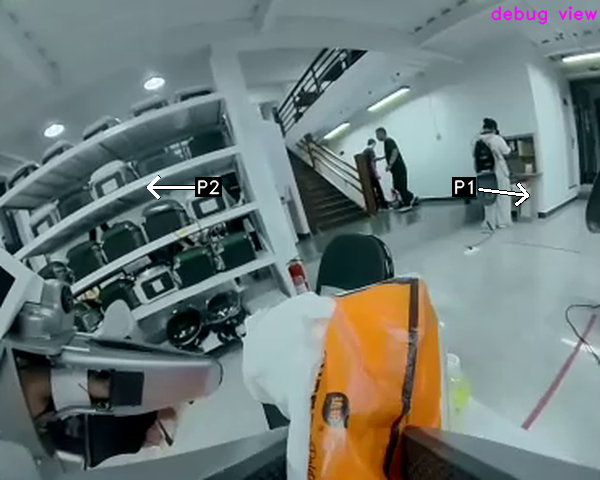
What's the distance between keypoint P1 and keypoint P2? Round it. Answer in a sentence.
The distance is about 14 feet.
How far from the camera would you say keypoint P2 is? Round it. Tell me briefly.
6 feet from the camera.
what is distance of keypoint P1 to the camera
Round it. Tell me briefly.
8 feet or so.
